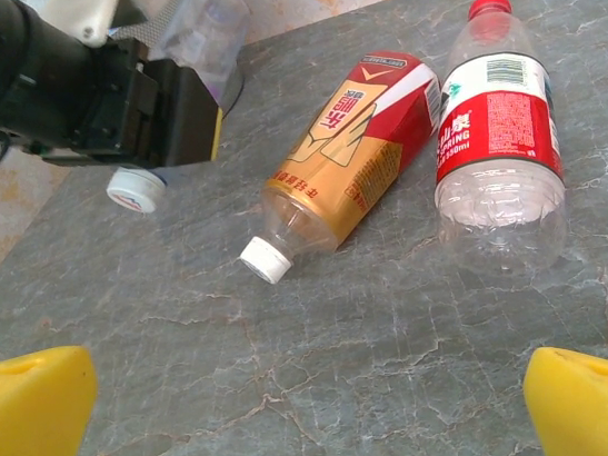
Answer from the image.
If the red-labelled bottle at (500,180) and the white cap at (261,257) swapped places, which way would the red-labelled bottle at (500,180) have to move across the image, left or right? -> Left.
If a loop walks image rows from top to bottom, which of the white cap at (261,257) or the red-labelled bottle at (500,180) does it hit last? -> The white cap.
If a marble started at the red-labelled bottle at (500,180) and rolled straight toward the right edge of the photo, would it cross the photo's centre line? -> No.
